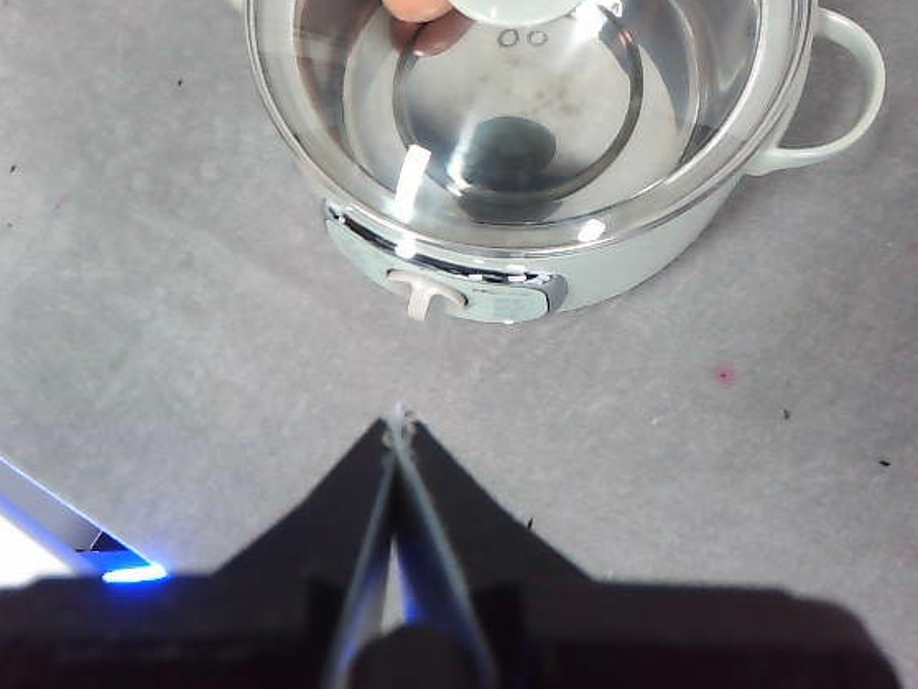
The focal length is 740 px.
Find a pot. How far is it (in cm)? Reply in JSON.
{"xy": [514, 155], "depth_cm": 41.7}
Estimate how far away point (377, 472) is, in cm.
10.5
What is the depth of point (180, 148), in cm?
47.0
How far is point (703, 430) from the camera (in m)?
0.399
